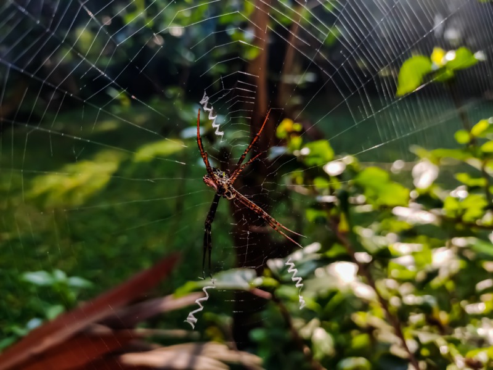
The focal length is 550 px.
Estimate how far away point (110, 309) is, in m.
0.17
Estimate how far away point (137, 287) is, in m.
0.18
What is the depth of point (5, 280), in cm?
24.6
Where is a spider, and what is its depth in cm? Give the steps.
Location: (231, 192)
Edges: (199, 108), (211, 275)
Size in the image = sqrt((211 - 199)^2 + (275 - 108)^2) = 167 px
Physical size ≈ 5.5 cm
Depth = focal length * physical size / size in the image = 550 * 5.5 / 167 = 18.1 cm
